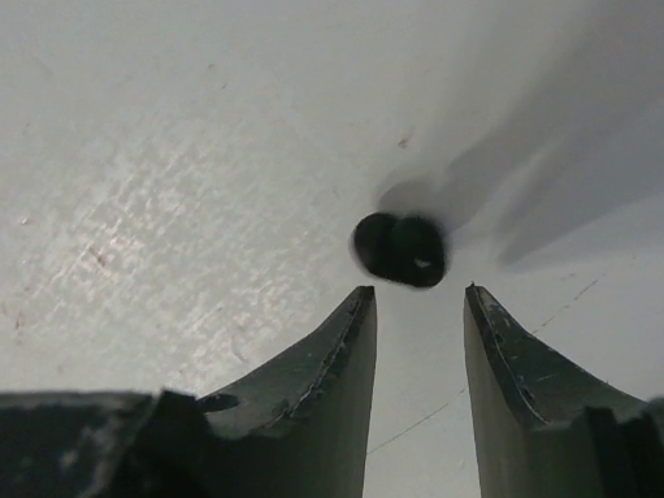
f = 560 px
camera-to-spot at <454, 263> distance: 15.4 cm.
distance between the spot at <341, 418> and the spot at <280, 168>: 8.3 cm.
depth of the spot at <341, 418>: 8.2 cm.
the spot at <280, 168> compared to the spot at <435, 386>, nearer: The spot at <280, 168>.
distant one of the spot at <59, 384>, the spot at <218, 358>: The spot at <59, 384>.
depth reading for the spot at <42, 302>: 20.9 cm.
